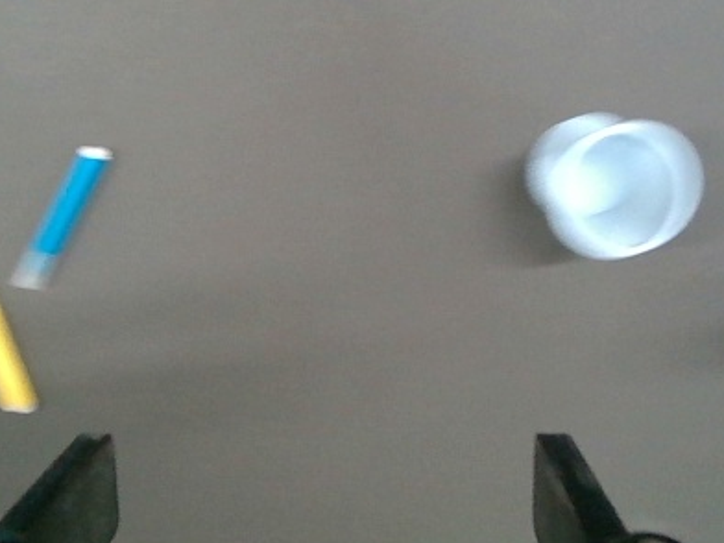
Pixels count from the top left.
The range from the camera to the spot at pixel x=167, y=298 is 23.5 inches.
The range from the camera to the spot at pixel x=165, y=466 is 25.4 inches.
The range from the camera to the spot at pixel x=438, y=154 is 21.9 inches.
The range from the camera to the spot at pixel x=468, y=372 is 24.1 inches.
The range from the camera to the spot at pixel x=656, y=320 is 23.5 inches.
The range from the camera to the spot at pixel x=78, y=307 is 23.6 inches.
